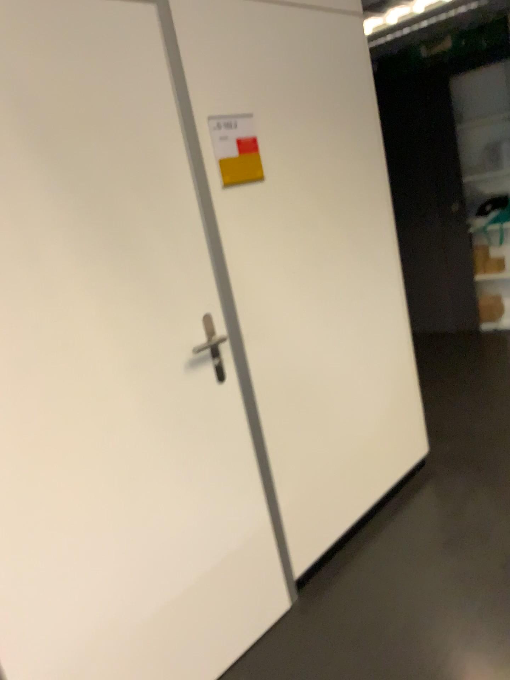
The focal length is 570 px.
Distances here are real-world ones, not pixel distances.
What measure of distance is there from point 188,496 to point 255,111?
4.25 feet

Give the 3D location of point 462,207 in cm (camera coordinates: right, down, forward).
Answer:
(165, -104, 458)

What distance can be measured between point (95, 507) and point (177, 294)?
2.11 feet

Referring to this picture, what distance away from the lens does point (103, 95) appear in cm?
153

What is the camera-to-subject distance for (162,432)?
169 cm

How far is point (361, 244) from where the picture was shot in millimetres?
2447

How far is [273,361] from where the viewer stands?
204 centimetres

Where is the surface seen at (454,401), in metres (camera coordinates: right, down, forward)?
(1.23, 0.39, 3.56)

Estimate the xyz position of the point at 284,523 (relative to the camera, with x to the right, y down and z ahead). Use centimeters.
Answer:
(10, 67, 208)

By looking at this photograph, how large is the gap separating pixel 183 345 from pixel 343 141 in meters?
1.17

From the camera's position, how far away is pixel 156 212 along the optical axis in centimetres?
167

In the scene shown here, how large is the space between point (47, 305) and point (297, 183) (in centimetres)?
109

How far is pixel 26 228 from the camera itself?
1.39 m

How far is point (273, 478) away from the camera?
2041mm

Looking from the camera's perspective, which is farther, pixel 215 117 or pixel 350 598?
pixel 350 598

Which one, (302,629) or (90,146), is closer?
(90,146)

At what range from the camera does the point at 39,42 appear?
1.40m

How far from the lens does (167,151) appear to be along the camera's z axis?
5.54 ft

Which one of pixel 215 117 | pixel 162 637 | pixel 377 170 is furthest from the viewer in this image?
pixel 377 170

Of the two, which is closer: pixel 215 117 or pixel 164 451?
pixel 164 451

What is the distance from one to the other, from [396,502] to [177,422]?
133cm

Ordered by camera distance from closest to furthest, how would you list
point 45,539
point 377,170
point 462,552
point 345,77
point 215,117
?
point 45,539
point 215,117
point 462,552
point 345,77
point 377,170

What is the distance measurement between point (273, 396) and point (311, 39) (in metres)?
1.36
